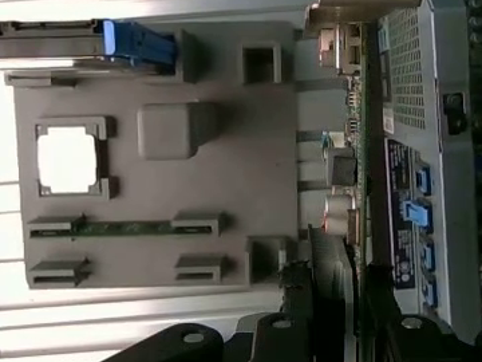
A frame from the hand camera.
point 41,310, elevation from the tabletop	0.0 centimeters
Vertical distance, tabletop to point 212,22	0.0 centimeters
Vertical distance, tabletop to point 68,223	3.2 centimeters
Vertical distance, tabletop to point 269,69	2.3 centimeters
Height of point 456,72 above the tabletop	16.5 centimeters
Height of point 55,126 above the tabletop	1.8 centimeters
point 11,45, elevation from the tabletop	15.4 centimeters
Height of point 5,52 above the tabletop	15.4 centimeters
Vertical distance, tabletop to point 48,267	2.5 centimeters
